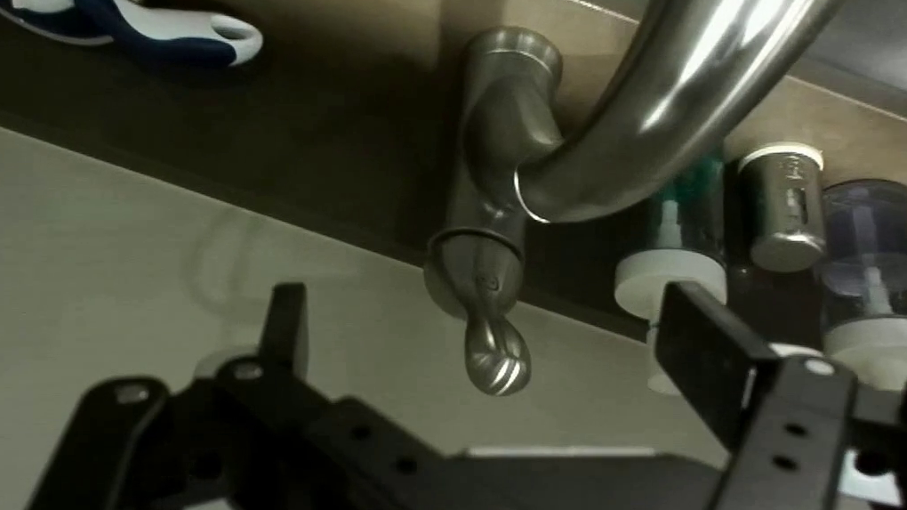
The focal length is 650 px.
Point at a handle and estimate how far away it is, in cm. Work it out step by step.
Location: (207, 39)
Endpoints: (154, 60), (170, 10)
Size in pixels = sqrt((170 - 154)^2 + (60 - 10)^2) = 52 px
Actual size ≈ 3.1 cm
Depth = focal length * actual size / size in pixels = 650 * 3.1 / 52 = 38.8 cm
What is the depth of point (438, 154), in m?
0.459
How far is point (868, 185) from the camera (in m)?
0.411
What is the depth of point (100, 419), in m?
0.102
